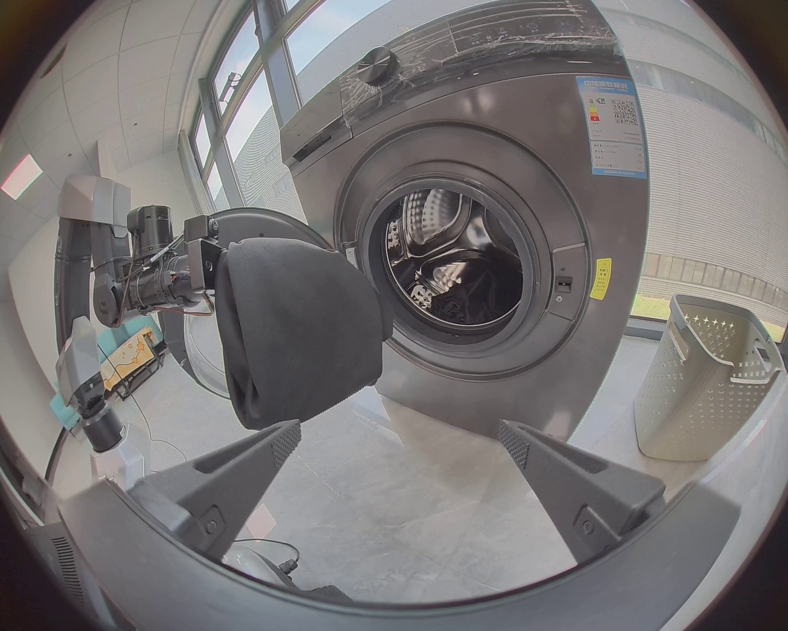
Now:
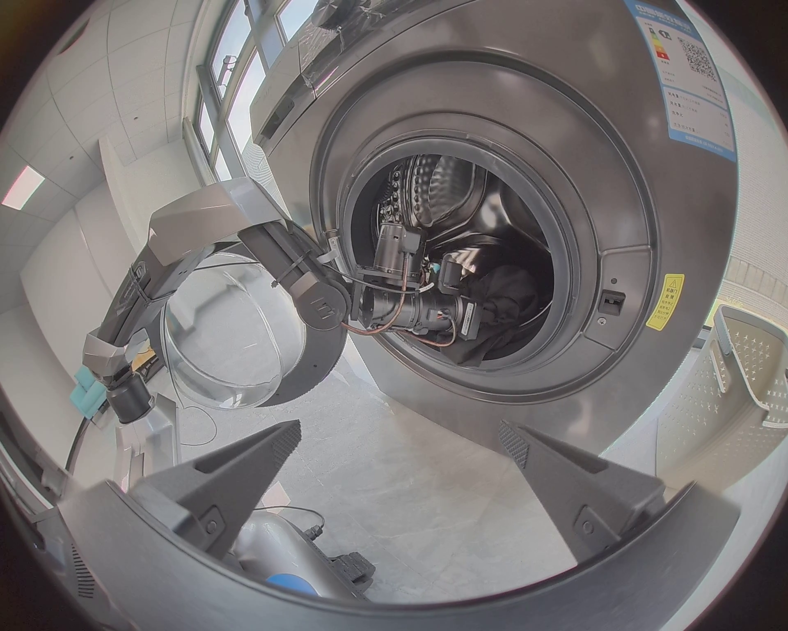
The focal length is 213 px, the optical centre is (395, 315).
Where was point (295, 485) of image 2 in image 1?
[297, 488]
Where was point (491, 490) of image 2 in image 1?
[489, 472]
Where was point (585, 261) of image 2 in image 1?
[542, 258]
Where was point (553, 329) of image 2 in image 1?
[525, 309]
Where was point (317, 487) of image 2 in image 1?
[320, 486]
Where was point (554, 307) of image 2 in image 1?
[524, 292]
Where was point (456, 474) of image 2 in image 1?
[455, 461]
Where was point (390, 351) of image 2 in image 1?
[392, 348]
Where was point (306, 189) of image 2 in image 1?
[331, 207]
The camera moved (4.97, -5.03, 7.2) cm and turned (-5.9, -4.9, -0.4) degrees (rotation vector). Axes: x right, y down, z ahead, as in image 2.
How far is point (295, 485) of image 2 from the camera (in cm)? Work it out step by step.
Match in image 1: (297, 488)
Lens distortion: too large to triangulate
Depth by eye ~ 48.7 cm
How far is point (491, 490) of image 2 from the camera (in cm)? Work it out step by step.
Match in image 1: (489, 472)
Lens distortion: too large to triangulate
Depth by eye ~ 37.3 cm
